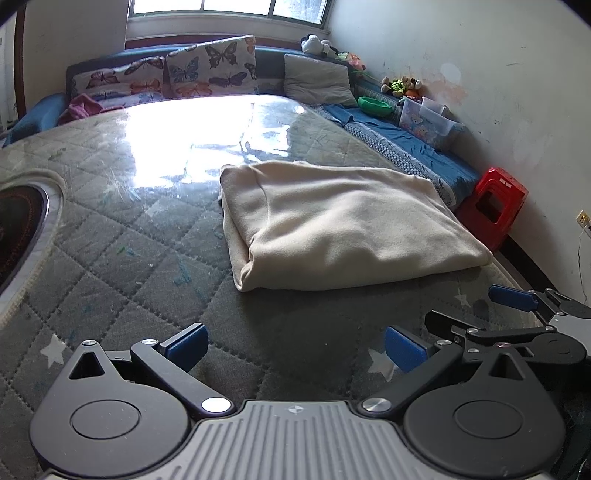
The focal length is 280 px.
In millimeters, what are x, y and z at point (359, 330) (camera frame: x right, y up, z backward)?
(43, -48, -178)

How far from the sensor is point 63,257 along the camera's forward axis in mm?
160

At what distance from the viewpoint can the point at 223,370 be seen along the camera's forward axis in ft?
0.462

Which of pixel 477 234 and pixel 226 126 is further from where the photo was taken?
pixel 477 234

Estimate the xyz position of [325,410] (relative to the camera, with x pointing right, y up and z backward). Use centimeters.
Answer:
(0.7, -3.7, -6.1)

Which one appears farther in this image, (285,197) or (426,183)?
(426,183)

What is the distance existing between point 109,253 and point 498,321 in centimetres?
35.1

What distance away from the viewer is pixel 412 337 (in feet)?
0.370

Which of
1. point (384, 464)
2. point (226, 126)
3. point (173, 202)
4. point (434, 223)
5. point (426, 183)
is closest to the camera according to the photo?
point (384, 464)

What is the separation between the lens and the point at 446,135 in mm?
1489

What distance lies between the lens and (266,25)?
1.895 metres

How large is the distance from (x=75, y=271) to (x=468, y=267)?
13.95 inches

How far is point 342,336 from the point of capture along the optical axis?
0.172 m

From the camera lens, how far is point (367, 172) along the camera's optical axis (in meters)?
0.296

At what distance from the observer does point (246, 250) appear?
192 millimetres

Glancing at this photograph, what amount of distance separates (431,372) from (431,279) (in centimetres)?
17.8

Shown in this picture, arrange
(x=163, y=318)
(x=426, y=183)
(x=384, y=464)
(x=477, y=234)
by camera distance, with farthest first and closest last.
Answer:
(x=477, y=234), (x=426, y=183), (x=163, y=318), (x=384, y=464)

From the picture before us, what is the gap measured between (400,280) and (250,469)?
0.195 meters

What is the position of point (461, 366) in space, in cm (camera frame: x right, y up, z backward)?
(5.9, -3.8, -7.9)

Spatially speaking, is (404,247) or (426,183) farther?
(426,183)

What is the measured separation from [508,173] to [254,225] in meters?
1.865

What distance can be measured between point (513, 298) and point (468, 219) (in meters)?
1.532

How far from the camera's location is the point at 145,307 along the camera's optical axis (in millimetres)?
154
